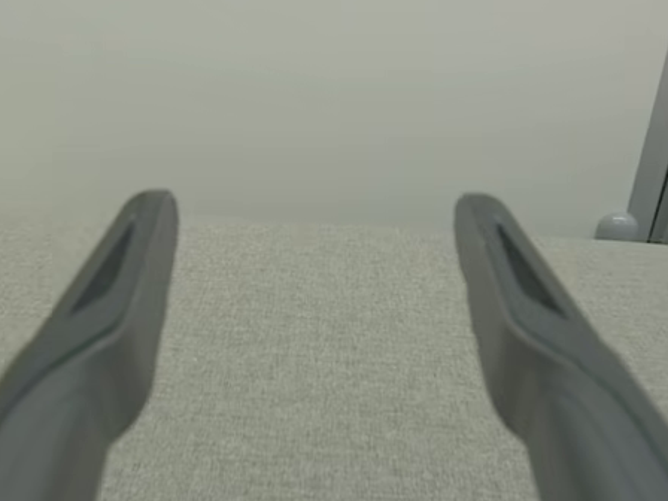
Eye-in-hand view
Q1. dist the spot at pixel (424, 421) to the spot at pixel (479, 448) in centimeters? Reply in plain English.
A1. Straight-line distance, the spot at pixel (424, 421) to the spot at pixel (479, 448): 2.3 cm.

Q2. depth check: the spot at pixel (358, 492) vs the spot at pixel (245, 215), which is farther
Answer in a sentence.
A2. Of the spot at pixel (358, 492) and the spot at pixel (245, 215), the one sitting further away is the spot at pixel (245, 215).

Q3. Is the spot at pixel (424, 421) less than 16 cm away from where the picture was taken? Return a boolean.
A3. false

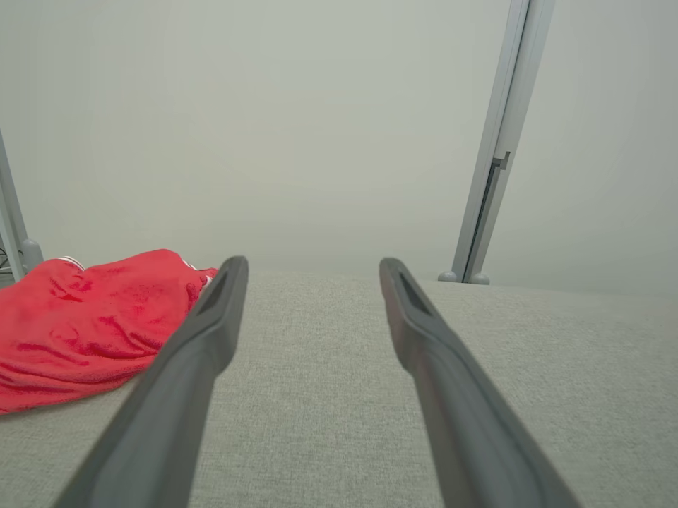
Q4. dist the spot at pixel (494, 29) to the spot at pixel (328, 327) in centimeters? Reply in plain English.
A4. Straight-line distance, the spot at pixel (494, 29) to the spot at pixel (328, 327): 57.0 cm.

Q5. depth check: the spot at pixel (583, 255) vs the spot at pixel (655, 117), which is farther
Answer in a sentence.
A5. Of the spot at pixel (583, 255) and the spot at pixel (655, 117), the one sitting further away is the spot at pixel (583, 255).

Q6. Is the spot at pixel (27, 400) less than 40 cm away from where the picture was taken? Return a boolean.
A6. true

